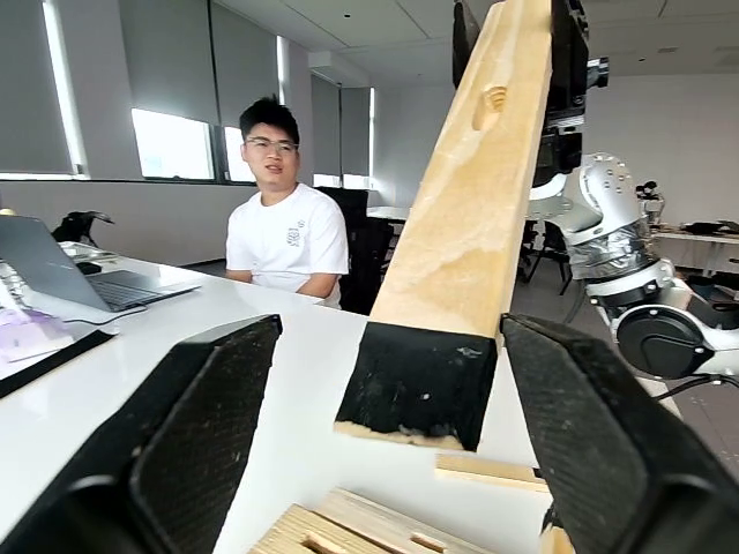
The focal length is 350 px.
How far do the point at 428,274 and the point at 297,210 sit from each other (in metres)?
1.103

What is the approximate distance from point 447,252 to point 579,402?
70mm

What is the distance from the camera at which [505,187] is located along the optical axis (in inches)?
4.98

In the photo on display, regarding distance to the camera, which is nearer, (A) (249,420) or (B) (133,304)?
(A) (249,420)

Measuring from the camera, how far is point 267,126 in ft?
3.368

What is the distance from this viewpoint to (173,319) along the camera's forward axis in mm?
780

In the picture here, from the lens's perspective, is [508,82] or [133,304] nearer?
[508,82]

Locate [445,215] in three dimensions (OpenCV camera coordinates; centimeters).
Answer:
(2.4, -3.1, 13.0)

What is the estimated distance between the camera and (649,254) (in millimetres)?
319

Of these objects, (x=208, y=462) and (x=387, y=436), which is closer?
(x=208, y=462)

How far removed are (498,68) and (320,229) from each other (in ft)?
3.377

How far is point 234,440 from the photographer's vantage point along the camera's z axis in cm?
7.7

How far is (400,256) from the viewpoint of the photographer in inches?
5.06

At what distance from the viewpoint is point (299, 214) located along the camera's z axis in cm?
114.6

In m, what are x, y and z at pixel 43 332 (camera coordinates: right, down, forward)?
(-0.593, 0.058, 0.612)

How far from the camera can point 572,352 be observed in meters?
0.066
